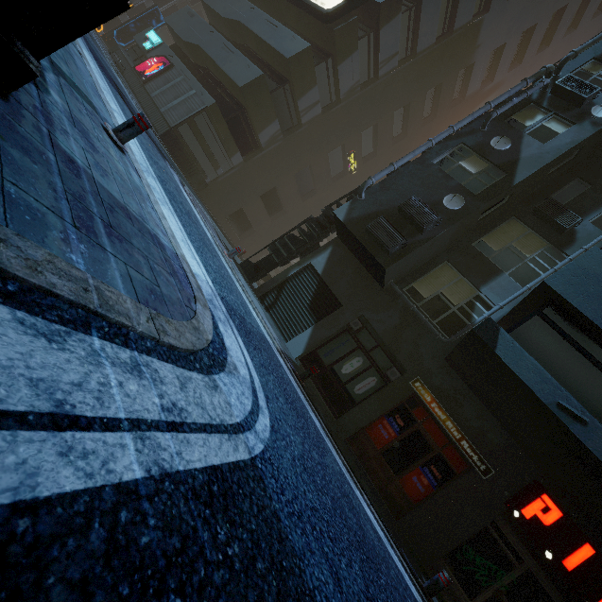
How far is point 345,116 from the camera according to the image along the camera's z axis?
20845mm

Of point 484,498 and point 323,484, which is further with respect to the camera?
point 484,498

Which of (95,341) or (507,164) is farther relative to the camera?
(507,164)

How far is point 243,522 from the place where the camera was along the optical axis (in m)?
1.64

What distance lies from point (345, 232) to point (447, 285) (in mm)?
4005

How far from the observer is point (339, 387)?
10.1 meters

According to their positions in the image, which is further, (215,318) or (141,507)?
(215,318)

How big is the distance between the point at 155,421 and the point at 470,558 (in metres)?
10.1

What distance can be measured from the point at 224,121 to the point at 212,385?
60.4ft

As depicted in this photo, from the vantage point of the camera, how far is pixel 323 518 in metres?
2.98

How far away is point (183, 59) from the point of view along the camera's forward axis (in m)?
21.2

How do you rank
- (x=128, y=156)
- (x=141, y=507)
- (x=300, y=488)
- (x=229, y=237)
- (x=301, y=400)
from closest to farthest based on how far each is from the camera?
(x=141, y=507), (x=300, y=488), (x=128, y=156), (x=301, y=400), (x=229, y=237)

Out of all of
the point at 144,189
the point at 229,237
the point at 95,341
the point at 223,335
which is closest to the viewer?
the point at 95,341

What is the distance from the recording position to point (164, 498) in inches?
48.2

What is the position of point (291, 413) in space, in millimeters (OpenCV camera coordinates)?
(-141, 1726, 4634)

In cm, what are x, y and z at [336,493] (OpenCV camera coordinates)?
(50, 268, 419)

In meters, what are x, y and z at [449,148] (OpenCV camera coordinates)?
(5.34, -5.46, 10.87)

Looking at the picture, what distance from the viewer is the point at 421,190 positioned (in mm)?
10388

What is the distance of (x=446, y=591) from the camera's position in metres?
7.64

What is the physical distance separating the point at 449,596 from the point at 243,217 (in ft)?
75.2

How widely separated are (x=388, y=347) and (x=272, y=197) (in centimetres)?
1759

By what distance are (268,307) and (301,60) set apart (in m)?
14.4

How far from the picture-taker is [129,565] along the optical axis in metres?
0.93
